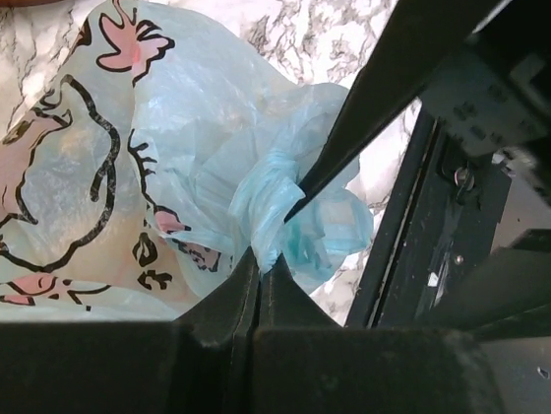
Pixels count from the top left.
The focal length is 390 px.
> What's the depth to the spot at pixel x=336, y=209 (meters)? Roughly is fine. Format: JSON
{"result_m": 0.15}
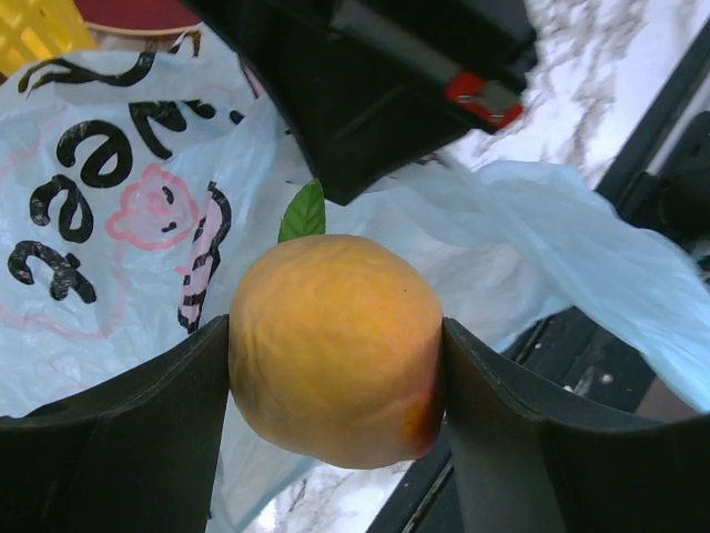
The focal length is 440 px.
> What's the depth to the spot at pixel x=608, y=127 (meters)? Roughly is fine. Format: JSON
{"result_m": 0.42}
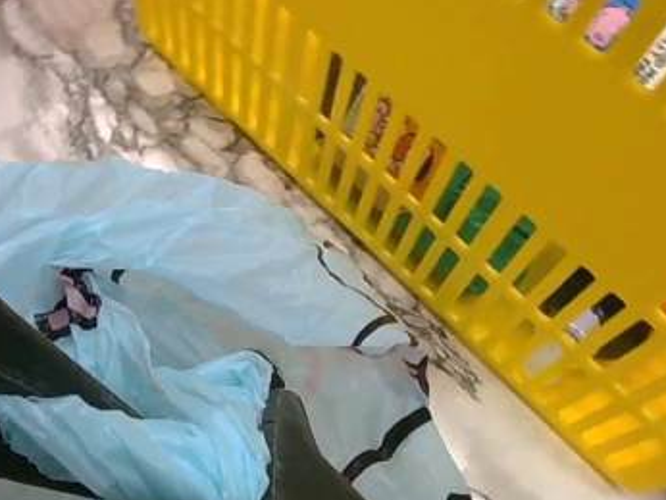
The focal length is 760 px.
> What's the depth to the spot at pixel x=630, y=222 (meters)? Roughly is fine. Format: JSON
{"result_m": 0.26}
